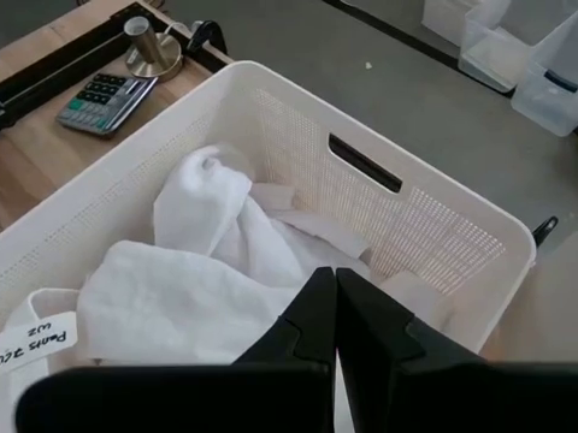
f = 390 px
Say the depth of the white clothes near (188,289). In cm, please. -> That's 27.6 cm.
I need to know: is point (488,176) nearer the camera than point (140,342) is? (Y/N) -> N.
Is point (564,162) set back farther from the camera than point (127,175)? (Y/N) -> Y.
